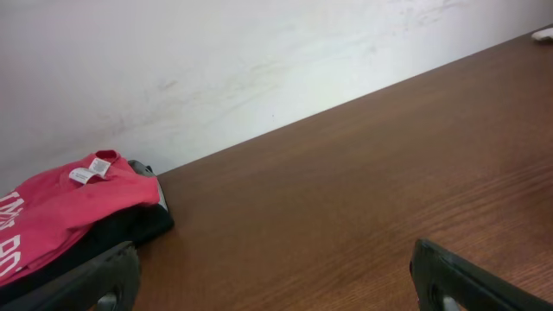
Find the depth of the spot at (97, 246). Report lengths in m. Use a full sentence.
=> The camera sees the spot at (97, 246) at a depth of 0.353 meters.
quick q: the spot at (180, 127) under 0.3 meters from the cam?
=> No.
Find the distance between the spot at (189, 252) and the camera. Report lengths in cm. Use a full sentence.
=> The z-distance from the camera to the spot at (189, 252) is 37.1 centimeters.
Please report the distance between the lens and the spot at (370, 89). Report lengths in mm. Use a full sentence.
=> In camera coordinates, the spot at (370, 89) has a depth of 677 millimeters.
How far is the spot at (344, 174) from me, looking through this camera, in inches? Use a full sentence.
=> The camera is separated from the spot at (344, 174) by 16.7 inches.
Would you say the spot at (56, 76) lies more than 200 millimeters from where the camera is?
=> Yes.
